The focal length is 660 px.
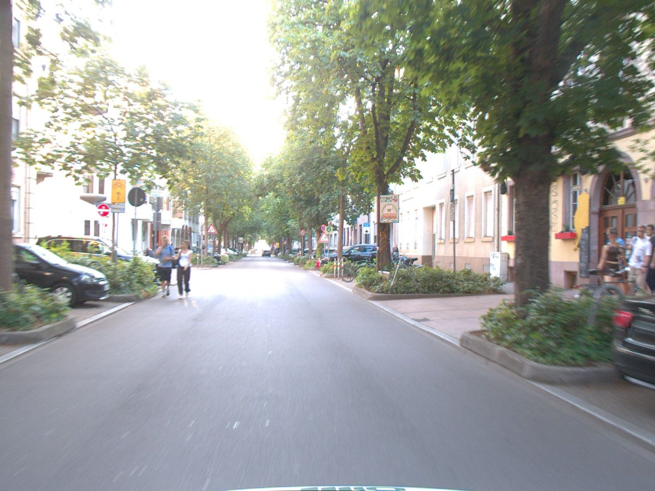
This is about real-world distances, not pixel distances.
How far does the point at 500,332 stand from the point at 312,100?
412 inches

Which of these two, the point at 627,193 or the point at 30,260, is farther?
the point at 627,193

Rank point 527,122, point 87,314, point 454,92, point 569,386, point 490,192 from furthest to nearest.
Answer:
1. point 490,192
2. point 87,314
3. point 454,92
4. point 527,122
5. point 569,386

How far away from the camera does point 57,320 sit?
445 inches

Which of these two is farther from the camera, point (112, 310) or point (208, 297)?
point (208, 297)

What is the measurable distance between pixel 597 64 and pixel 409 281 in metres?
13.8

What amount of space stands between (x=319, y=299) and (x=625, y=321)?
1406 cm

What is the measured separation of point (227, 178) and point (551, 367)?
1697 inches

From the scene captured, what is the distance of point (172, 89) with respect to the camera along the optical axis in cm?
1907

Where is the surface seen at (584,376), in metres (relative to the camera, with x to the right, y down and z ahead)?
(2.90, 1.41, 7.51)

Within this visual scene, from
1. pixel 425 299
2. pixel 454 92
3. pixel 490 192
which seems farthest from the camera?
pixel 490 192

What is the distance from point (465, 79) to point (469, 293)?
10878 millimetres

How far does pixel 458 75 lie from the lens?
31.5 ft

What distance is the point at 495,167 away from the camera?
32.2 feet

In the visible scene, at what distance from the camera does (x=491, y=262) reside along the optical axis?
27.6 meters

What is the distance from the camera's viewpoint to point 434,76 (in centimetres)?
968

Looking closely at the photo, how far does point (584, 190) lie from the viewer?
2040cm

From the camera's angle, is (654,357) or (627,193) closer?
(654,357)

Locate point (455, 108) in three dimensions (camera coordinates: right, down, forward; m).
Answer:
(2.11, -2.16, 10.94)

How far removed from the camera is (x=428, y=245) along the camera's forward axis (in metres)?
40.9

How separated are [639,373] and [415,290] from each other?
1393cm

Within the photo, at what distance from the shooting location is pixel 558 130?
981cm

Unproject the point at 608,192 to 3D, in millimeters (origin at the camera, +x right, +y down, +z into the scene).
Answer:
(8566, -1552, 20237)
